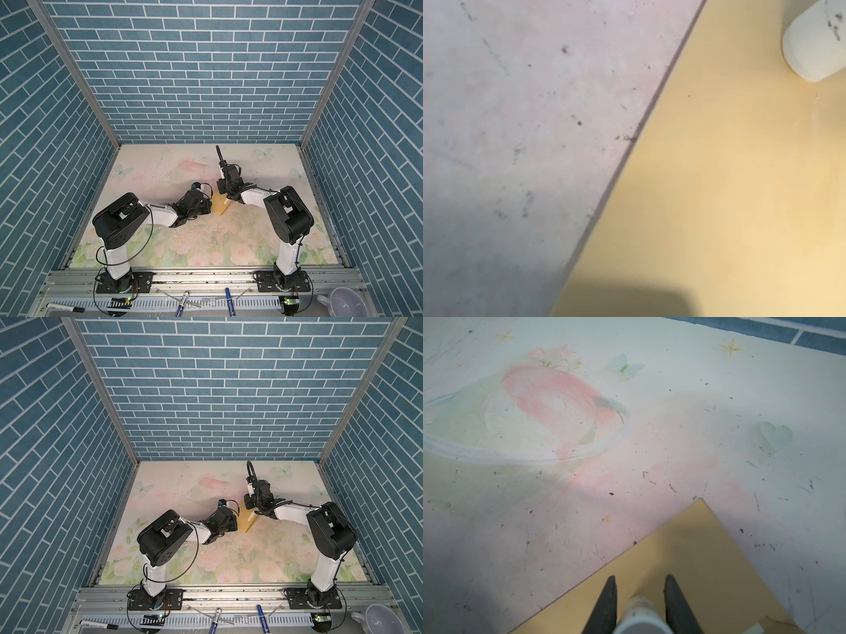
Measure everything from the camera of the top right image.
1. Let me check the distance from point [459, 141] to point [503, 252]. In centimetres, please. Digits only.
2.4
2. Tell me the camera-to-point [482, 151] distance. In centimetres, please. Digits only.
9.2
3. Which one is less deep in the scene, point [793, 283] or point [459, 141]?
point [459, 141]
